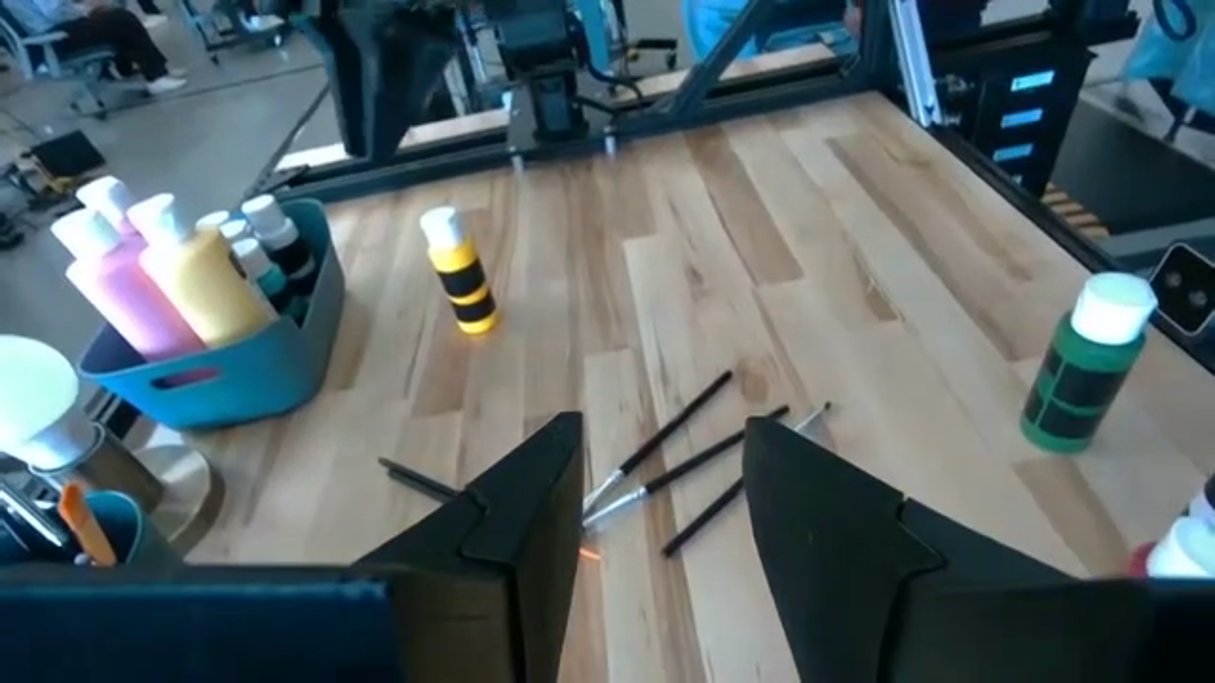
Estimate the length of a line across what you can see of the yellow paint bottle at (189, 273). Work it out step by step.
Physical span ≈ 5.0 cm
Opposite edges: (166, 293), (227, 243)
Span in pixels = √((227 - 166)² + (293 - 243)²) = 79 px
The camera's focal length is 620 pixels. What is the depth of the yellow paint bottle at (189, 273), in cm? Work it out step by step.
Distance from the camera = focal length · physical span / span in pixels = 620 · 5.0 / 79 = 39.2 cm
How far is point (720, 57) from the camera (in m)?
0.650
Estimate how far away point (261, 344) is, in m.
0.413
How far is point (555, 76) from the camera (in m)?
0.651
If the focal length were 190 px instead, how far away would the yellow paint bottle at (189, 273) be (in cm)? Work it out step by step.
Distance from the camera = focal length · physical span / span in pixels = 190 · 5.0 / 79 = 12.0 cm
